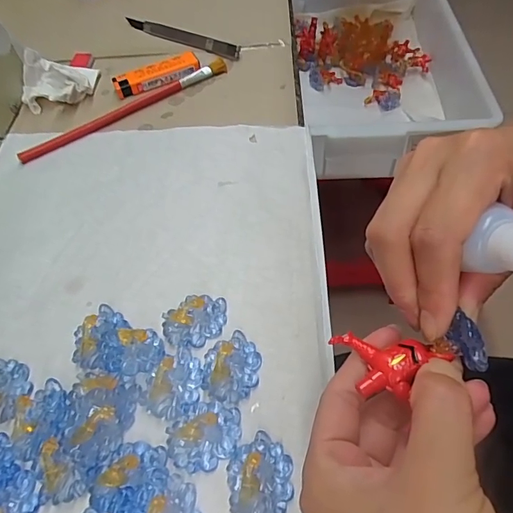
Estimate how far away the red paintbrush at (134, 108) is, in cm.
37.0
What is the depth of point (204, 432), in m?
0.20
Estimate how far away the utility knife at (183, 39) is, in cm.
42.9
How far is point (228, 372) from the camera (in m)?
0.23
